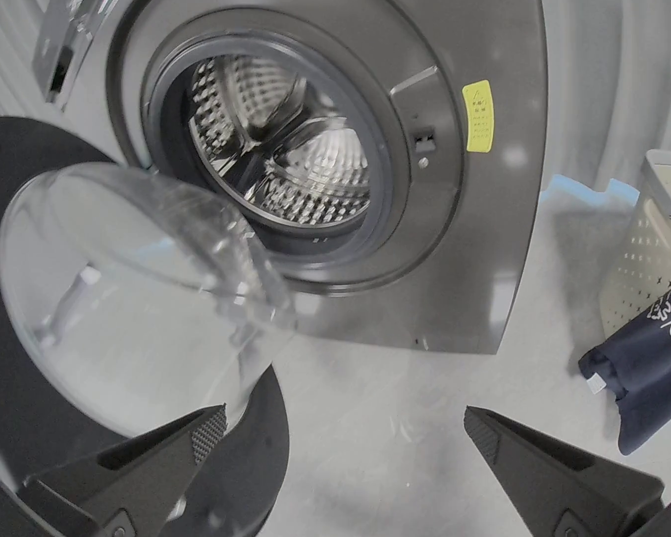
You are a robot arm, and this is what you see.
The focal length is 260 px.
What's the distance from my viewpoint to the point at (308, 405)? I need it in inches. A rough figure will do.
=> 22 in
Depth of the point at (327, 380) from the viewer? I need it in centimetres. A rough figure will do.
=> 59 cm
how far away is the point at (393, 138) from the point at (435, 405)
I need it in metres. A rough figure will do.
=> 0.49 m
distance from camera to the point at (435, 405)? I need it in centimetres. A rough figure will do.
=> 46 cm
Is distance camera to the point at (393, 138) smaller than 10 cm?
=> no
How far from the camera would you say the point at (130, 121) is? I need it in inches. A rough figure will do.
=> 10 in
